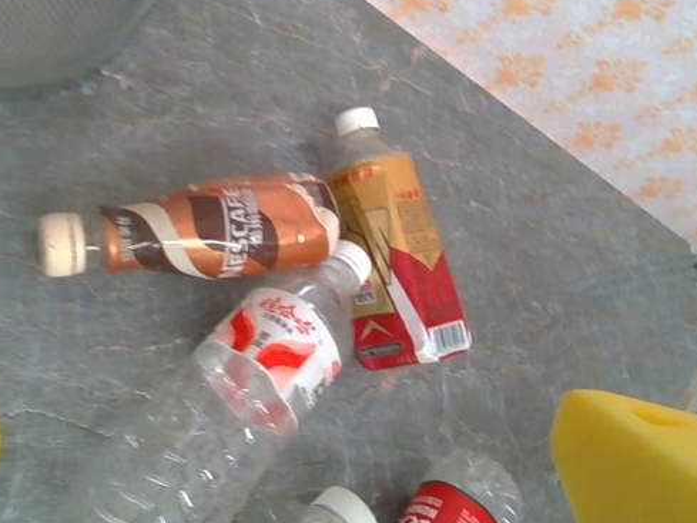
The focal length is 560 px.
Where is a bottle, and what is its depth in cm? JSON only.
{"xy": [170, 480], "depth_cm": 26.1}
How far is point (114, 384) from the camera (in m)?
0.296
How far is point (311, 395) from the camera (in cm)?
29.5
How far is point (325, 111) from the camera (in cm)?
45.1
